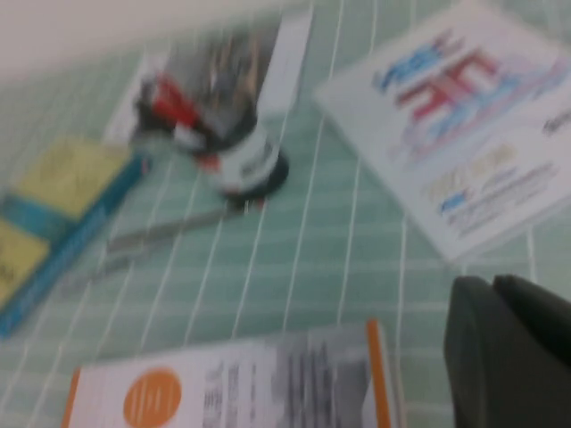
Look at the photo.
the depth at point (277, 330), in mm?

451 millimeters

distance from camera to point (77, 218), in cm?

61.9 centimeters

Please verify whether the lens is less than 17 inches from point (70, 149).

no

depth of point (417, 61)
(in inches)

23.0 inches

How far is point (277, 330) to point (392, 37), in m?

0.390 meters

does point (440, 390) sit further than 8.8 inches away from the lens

yes

